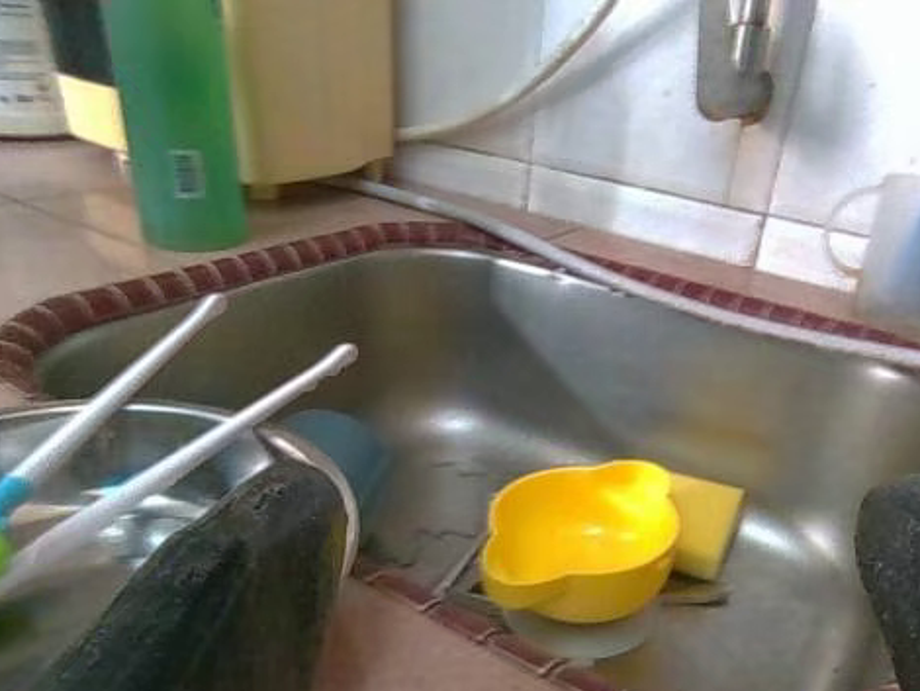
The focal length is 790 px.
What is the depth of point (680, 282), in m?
0.511
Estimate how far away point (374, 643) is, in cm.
21.1
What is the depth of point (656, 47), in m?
0.532
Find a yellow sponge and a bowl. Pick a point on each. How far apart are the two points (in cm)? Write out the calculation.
Yellow sponge: pixel (709, 507), depth ≈ 51.1 cm
Bowl: pixel (582, 537), depth ≈ 47.1 cm
Difference across the image ≈ 8.6 cm
Depth difference = 51.1 − 47.1 = 4.0 cm
Distance = √(difference across the image² + depth difference²) = √(8.6² + 4.0²) = 9.5 cm
